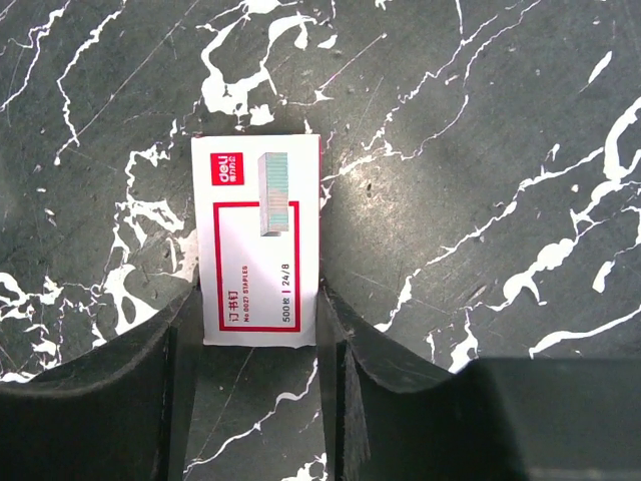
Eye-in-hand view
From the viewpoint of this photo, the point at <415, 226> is 15 cm away.
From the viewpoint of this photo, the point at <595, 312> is 16 cm away.
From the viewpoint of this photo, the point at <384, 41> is 14 cm away.
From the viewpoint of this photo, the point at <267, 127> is 14 cm away.
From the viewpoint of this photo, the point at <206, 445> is 16 cm away.
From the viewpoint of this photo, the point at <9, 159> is 14 cm away.
